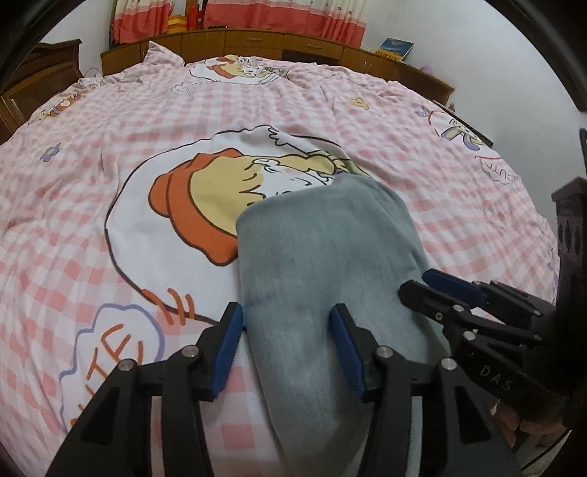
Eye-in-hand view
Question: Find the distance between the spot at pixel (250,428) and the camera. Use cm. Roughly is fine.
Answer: 9 cm.

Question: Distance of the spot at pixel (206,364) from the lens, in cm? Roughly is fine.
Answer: 7 cm.

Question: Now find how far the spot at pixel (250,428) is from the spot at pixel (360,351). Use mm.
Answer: 72 mm.

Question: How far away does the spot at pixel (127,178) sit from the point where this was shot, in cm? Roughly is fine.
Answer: 22 cm.

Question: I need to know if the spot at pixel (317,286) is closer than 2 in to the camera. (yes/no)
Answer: No.

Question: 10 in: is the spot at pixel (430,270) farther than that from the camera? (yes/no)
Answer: No.

